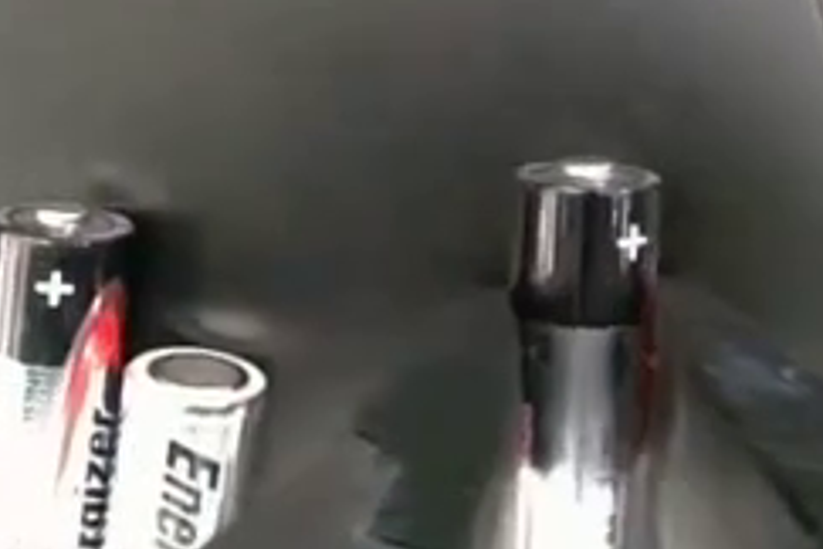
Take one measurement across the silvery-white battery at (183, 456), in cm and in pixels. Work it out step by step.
Real size ≈ 1.3 cm
Edge pixels: (119, 450), (251, 463)
Size in pixels = √((251 - 119)² + (463 - 450)²) = 133 px
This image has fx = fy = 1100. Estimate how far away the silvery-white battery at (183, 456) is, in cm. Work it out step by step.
Distance = focal length × real size / size in pixels = 1100 × 1.3 / 133 = 10.8 cm
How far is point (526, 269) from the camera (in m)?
0.10
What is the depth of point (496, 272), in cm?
10.4
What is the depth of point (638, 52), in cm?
9.9
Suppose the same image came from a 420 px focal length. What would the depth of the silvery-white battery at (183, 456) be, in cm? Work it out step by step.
Distance = focal length × real size / size in pixels = 420 × 1.3 / 133 = 4.1 cm
